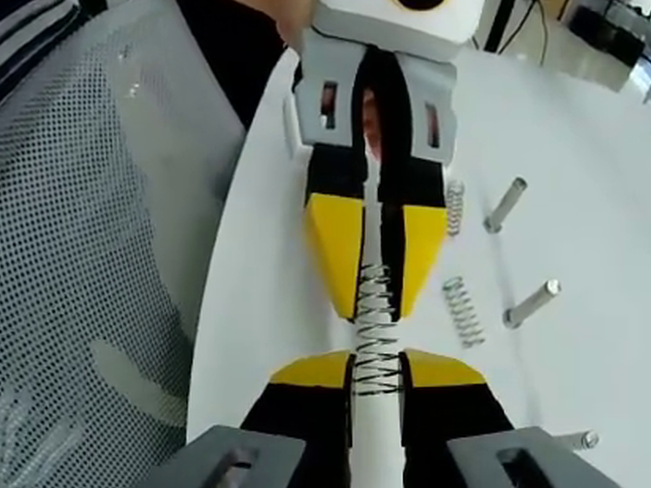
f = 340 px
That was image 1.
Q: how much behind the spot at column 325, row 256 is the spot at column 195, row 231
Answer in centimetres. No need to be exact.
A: about 14 centimetres
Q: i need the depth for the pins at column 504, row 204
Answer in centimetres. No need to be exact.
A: about 24 centimetres
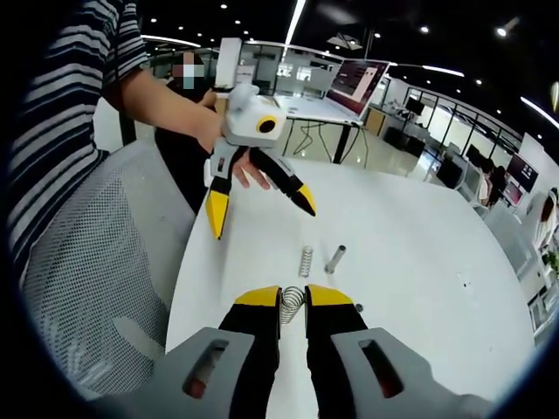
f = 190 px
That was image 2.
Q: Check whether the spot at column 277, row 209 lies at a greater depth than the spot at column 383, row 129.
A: no
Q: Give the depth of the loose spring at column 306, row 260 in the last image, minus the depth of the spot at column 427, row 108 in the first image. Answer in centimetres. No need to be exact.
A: 13 centimetres
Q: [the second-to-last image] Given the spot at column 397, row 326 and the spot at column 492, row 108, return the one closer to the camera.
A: the spot at column 397, row 326
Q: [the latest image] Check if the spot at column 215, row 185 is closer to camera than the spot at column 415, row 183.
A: yes
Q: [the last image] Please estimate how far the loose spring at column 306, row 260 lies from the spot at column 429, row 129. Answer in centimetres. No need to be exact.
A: about 579 centimetres
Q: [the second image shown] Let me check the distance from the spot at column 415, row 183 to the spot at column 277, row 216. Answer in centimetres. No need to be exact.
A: about 63 centimetres
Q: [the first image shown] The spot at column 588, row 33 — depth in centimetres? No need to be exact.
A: about 272 centimetres
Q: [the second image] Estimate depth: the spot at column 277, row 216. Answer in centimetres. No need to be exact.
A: about 35 centimetres
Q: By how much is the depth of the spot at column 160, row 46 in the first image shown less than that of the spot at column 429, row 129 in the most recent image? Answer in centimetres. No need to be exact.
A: 356 centimetres
